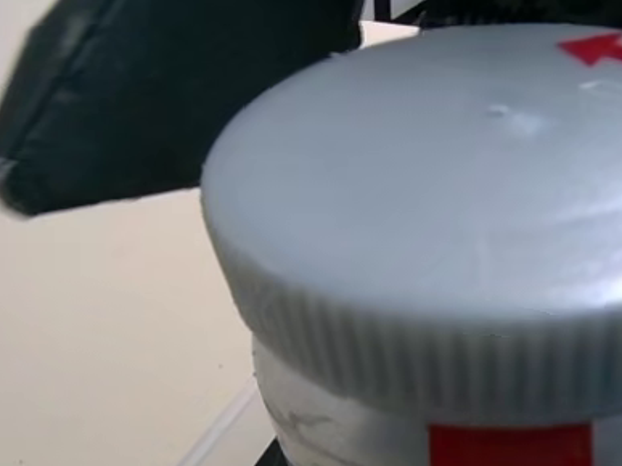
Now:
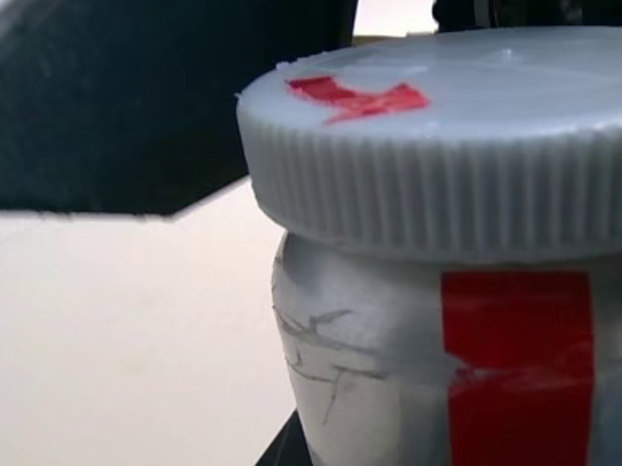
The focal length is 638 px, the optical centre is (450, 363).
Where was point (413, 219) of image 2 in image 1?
moved
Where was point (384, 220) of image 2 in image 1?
moved
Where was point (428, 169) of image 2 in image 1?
moved
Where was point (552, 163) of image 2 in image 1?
moved
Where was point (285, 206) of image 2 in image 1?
on the gripper
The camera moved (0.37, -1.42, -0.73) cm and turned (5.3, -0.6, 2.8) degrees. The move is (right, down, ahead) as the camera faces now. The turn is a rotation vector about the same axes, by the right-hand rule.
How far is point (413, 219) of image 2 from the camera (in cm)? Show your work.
Same point in image 1: it moved, so can't triangulate
Depth by eye ≈ 5.5 cm
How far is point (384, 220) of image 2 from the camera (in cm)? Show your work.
Same point in image 1: it moved, so can't triangulate
Depth by eye ≈ 5.6 cm
